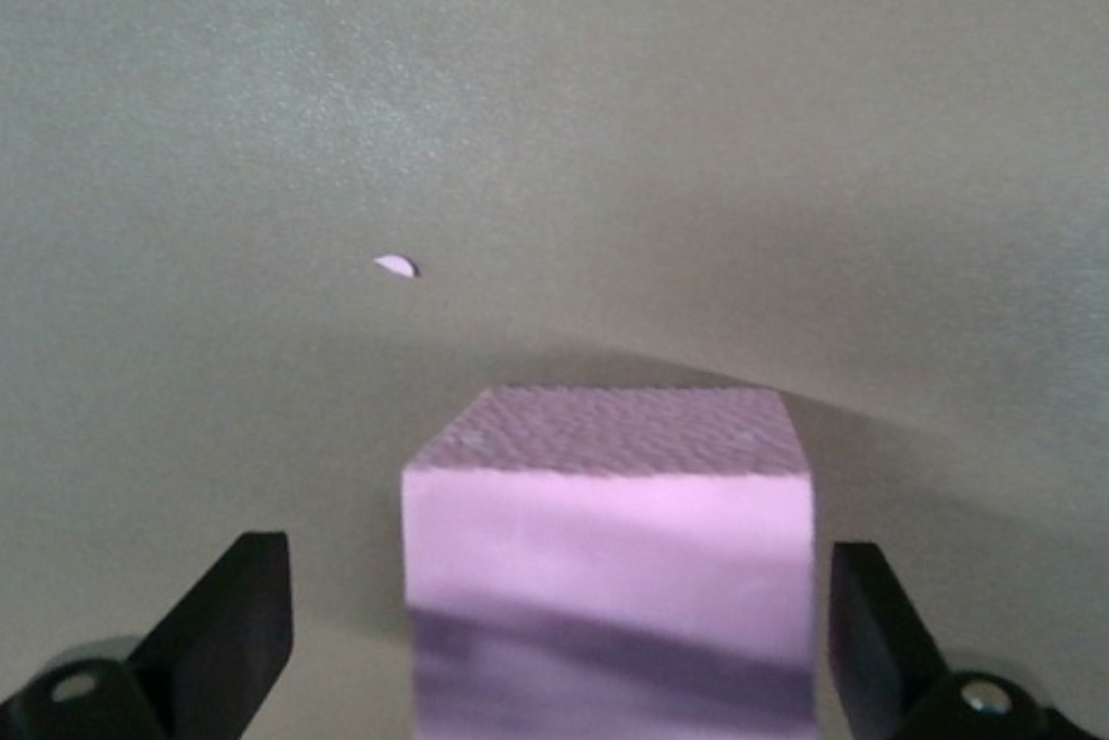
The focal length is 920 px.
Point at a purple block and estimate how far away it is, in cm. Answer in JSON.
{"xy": [607, 539], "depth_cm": 13.1}
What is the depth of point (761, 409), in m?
0.17
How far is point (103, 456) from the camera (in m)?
0.20
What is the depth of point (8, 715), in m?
0.10
